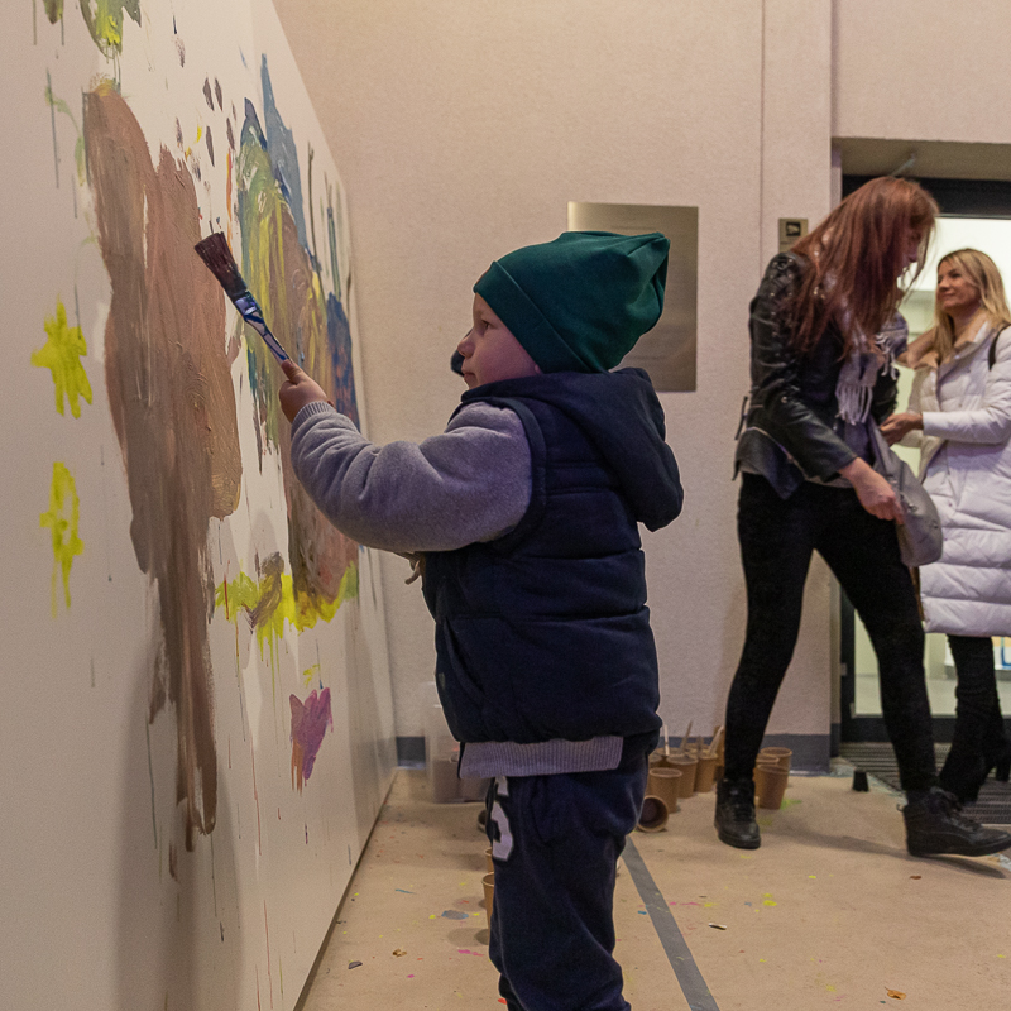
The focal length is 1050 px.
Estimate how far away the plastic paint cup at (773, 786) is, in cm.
281.2
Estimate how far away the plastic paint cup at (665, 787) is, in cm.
268.4
